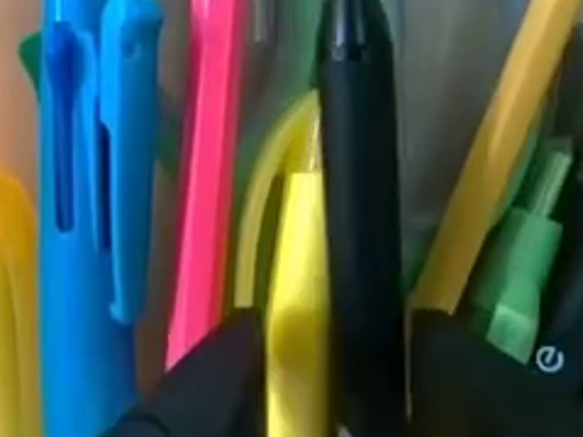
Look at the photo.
Question: From the camera, how far is the black pen @ (359,208)?
Answer: 95 mm

Question: Range to the spot at pixel (435,230)?
Answer: 115 mm

Question: What distance is the spot at pixel (37,386) from the camera at?
Answer: 110 mm

Question: Please estimate how far the spot at pixel (413,382) lies from the black pen @ (359,208).
Answer: 24 mm

